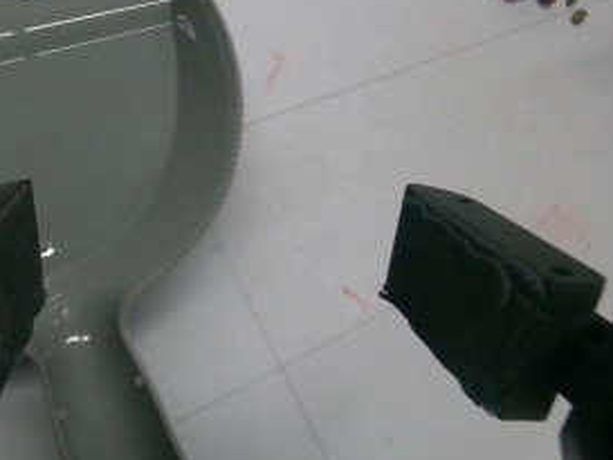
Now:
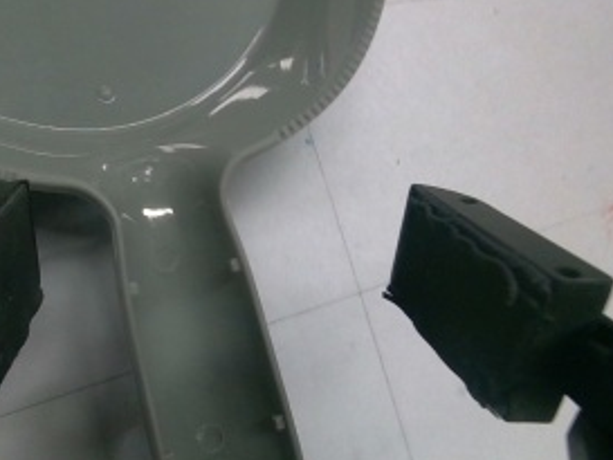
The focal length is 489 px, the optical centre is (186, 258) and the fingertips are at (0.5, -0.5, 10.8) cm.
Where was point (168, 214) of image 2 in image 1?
[91, 344]
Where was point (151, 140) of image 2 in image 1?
[78, 280]
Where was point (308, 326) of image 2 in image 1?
[237, 404]
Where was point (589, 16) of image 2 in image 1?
[458, 86]
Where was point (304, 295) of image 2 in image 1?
[230, 378]
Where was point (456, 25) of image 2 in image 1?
[336, 120]
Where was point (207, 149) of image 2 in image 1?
[114, 282]
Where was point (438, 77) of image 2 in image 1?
[326, 167]
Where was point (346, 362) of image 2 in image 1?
[276, 429]
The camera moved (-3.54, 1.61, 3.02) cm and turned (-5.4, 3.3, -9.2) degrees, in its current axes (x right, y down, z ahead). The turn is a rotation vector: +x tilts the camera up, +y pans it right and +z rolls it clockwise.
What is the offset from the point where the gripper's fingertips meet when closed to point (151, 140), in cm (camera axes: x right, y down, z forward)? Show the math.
In image 1: (78, 280)
Lens distortion: small
Corrected for the turn = (78, 280) rotated by (5.4, -3.3, 9.2) degrees = (49, 214)
Disparity in x = 49 - 151 = -102 px
Pixels from centre = 49 - 186 = -137 px
Depth = (focal length * move right - pixels from centre * move ahead) / disparity = (489 * (-3.54) - (-137) * 3.02) / (-102) = (-1731.06 - (-413.74)) / (-102) = -1317.32 / (-102) = 12.9 cm
Right of the camera = (x - centre x) * depth / focal length = (151 - 186) * 12.9 / 489 = -0.9 cm
Down from the camera = (y - centre y) * depth / focal length = (140 - 258) * 12.9 / 489 = -3.1 cm
From the fingertips = (right, down, depth) - fingertips = (-0.9, -3.1, 12.9) - (0.5, -0.5, 10.8) = (-1.4, -2.6, 2.1) cm
Would the fingertips close on that exact spot? no
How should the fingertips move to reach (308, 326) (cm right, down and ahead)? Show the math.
In image 1: (237, 404)
Lens distortion: small
Corrected for the turn = (237, 404) rotated by (5.4, -3.3, 9.2) degrees = (188, 359)
Disparity in x = 188 - 308 = -120 px
Pixels from centre = 188 - 186 = 2 px
Depth = (focal length * move right - pixels from centre * move ahead) / disparity = (489 * (-3.54) - 2 * 3.02) / (-120) = (-1731.06 - 6.04) / (-120) = -1737.1 / (-120) = 14.5 cm
Right of the camera = (x - centre x) * depth / focal length = (308 - 186) * 14.5 / 489 = 3.6 cm
Down from the camera = (y - centre y) * depth / focal length = (326 - 258) * 14.5 / 489 = 2.0 cm
From the fingertips = (right, down, depth) - fingertips = (3.6, 2.0, 14.5) - (0.5, -0.5, 10.8) = (3.1, 2.5, 3.7) cm
Would the fingertips close on that exact spot? no
